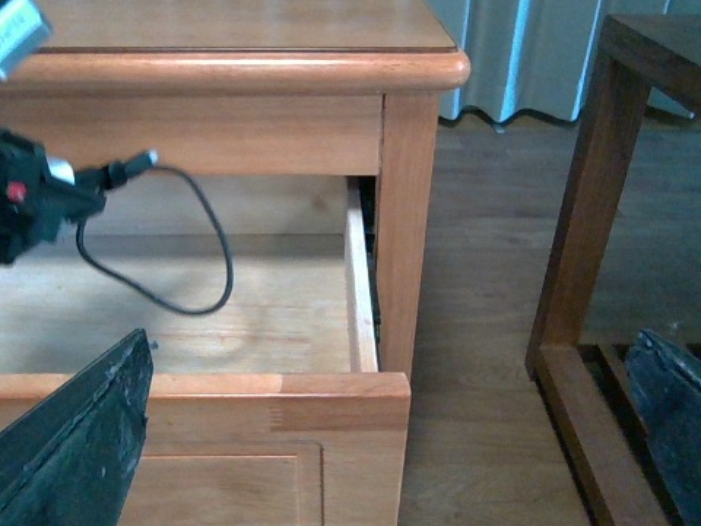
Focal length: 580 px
the drawer at (x=275, y=447) offset from fingertips (meters):
0.03 left, then 0.15 down, then 0.10 forward
